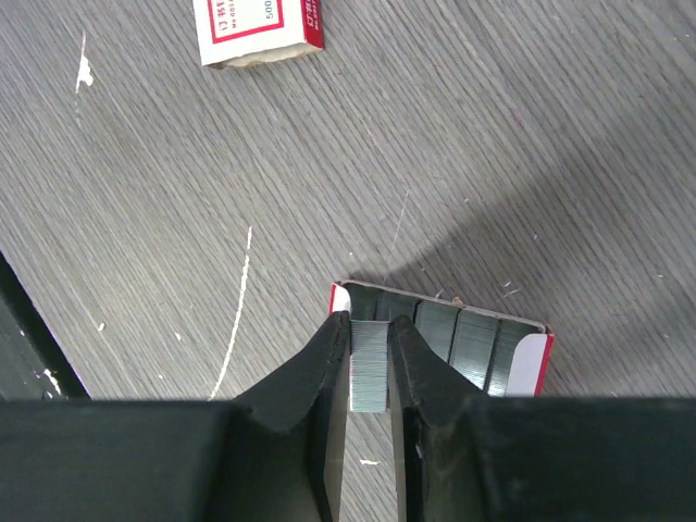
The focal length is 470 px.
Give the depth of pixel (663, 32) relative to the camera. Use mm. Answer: Approx. 117 mm
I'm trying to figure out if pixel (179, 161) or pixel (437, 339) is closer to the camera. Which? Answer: Pixel (437, 339)
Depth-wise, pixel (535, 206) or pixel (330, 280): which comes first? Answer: Pixel (535, 206)
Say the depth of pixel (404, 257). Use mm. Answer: Approx. 156 mm
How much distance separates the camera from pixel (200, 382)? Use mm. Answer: Approx. 201 mm
